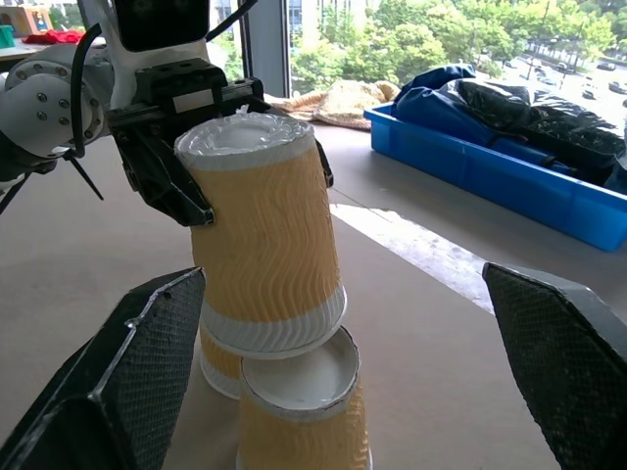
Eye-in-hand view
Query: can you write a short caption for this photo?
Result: a robot arm stacks paper cups on a table beside a sunny window.
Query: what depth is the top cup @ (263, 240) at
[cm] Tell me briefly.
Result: Looks like 15.2 cm.
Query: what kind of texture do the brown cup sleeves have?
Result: they have a rippled pattern of wavy vertical ridges.
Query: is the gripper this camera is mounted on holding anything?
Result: no, its jaws are open and empty
